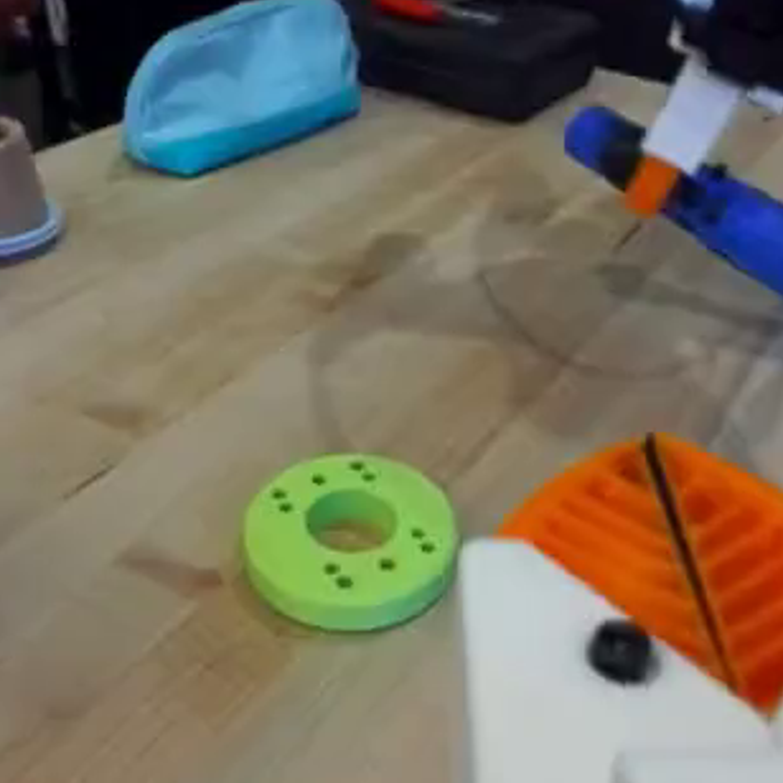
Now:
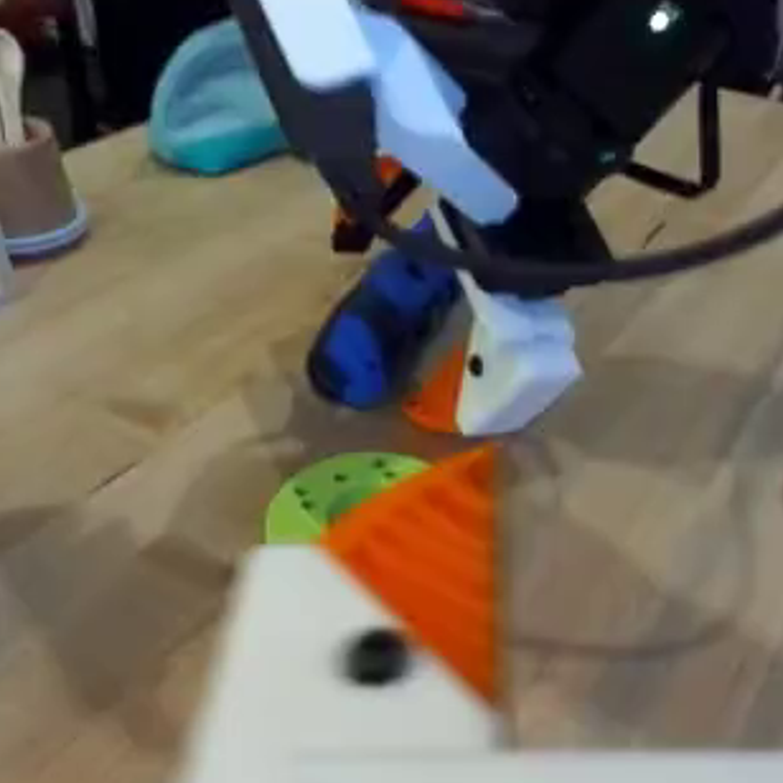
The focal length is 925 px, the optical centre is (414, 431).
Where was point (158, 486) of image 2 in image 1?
[135, 490]
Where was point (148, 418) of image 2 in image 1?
[124, 420]
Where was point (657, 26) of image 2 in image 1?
moved
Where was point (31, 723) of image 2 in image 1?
[6, 732]
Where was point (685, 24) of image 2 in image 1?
moved
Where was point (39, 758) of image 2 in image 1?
[15, 768]
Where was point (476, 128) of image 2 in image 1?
moved
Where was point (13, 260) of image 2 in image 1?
out of view
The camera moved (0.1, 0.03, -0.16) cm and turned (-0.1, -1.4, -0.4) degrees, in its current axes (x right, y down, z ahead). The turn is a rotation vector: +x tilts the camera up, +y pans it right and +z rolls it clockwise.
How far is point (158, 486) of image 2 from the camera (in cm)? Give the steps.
Same point in image 1: (135, 490)
Lens distortion: small
Without the rotation = (135, 490) rotated by (0.1, 1.4, 0.4) degrees = (159, 486)
Disparity in x = 159 - 158 = 1 px, too small to triangulate
Depth ≈ 42.1 cm
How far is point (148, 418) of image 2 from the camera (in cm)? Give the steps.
Same point in image 1: (124, 420)
Lens distortion: small
Without the rotation = (124, 420) rotated by (0.1, 1.4, 0.4) degrees = (149, 417)
Disparity in x = 149 - 148 = 1 px, too small to triangulate
Depth ≈ 45.9 cm
